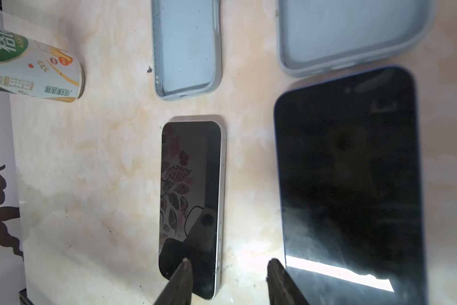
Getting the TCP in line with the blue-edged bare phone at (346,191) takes 6.6 cm to the right and 2.6 cm up.
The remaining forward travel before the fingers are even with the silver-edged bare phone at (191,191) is 8.0 cm.
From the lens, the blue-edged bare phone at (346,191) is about 10.8 cm away.
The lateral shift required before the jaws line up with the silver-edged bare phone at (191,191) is 3.6 cm to the left.
